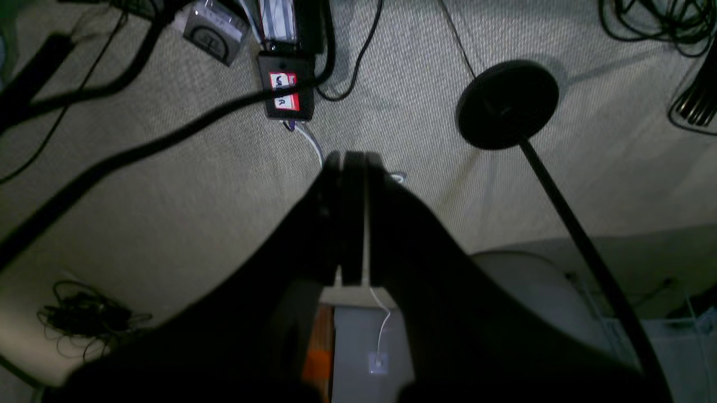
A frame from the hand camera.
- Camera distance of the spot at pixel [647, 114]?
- Approx. 447 millimetres
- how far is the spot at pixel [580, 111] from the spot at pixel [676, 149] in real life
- Approx. 204 millimetres
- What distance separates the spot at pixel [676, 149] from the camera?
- Approx. 489 millimetres
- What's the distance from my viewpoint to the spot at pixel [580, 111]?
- Approx. 442 millimetres
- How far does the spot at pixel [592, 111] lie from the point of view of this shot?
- Approx. 441 millimetres
